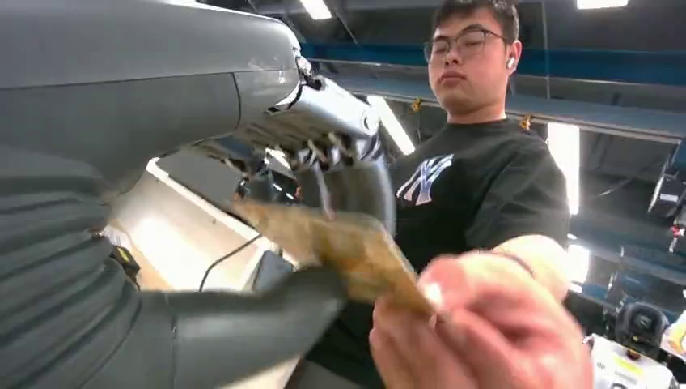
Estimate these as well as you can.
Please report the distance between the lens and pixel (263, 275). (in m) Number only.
0.502
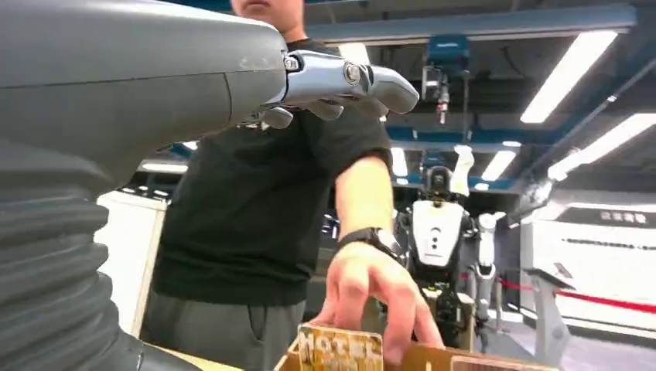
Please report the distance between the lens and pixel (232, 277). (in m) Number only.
0.635
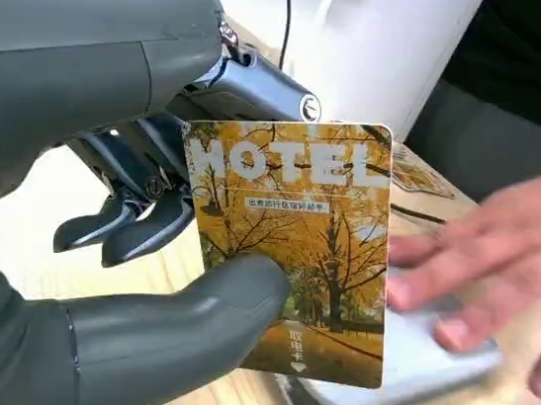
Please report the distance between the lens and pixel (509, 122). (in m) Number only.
0.496
